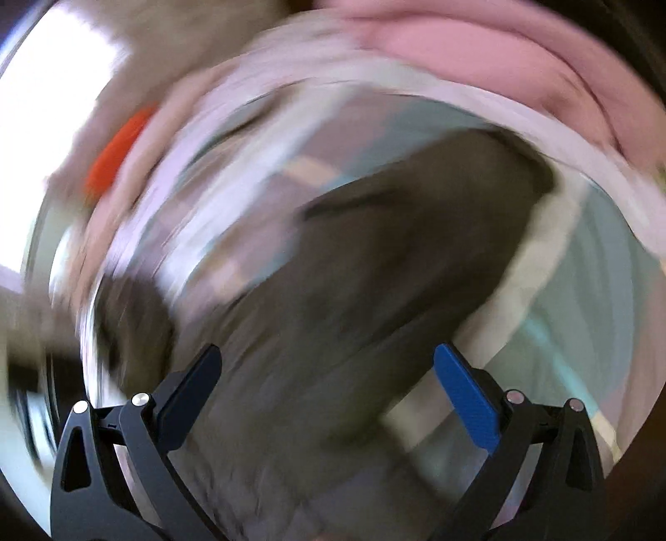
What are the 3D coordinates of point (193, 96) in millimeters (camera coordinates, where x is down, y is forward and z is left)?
(-673, 703, 522)

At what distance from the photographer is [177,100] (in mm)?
708

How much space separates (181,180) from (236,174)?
0.749 ft

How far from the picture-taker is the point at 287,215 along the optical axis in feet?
1.123

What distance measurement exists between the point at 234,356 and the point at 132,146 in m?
1.040

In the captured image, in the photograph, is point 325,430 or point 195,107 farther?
point 195,107

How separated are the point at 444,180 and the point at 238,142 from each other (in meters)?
0.437

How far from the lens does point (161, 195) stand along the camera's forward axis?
0.579 metres

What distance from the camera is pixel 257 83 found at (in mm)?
551

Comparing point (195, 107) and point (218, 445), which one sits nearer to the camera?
point (218, 445)

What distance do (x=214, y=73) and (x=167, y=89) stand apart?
0.364 metres

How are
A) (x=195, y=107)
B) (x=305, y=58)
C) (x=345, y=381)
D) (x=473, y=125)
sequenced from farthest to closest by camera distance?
(x=195, y=107) → (x=305, y=58) → (x=473, y=125) → (x=345, y=381)

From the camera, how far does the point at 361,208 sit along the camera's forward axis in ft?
0.737

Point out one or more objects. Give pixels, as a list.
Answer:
- striped bedspread (583, 291)

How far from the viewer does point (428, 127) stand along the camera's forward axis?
0.290 metres

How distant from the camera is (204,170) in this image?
1.626 ft

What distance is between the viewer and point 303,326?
20.8 centimetres

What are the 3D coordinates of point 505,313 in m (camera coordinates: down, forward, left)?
(0.040, 0.203, -0.169)
